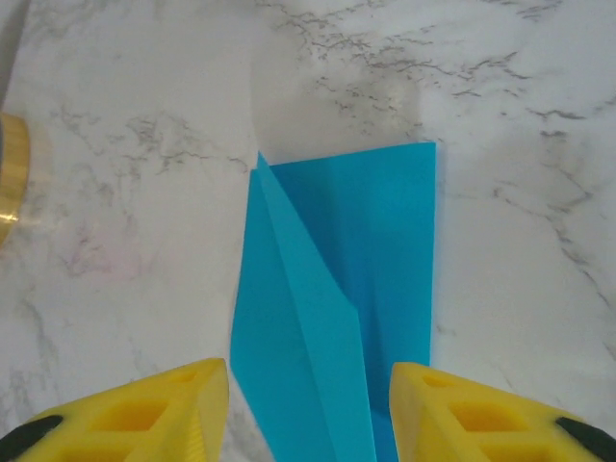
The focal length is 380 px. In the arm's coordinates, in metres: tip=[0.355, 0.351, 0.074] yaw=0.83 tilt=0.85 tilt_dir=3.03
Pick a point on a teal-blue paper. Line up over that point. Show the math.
Teal-blue paper: at (337, 223)
Where the gripper would land: (397, 361)
Error right in the image ≈ -0.022 m
Error up in the image ≈ 0.054 m
Image right, in the arm's axes = (cos(yaw), sin(yaw)) = (cos(0.83), sin(0.83)) = (0.675, 0.738)
Image up, in the arm's axes = (-sin(yaw), cos(yaw)) = (-0.738, 0.675)
Move = error right · image right + error up · image up = -0.022 · (0.675, 0.738) + 0.054 · (-0.738, 0.675) = (-0.055, 0.020) m
New position = tip + move = (0.355, 0.351) + (-0.055, 0.020) = (0.300, 0.371) m
Distance to move = √((-0.055)² + 0.020²) = 0.059 m
Lined up before the move (within 0.02 m)? 0.059 ≥ 0.02, so no
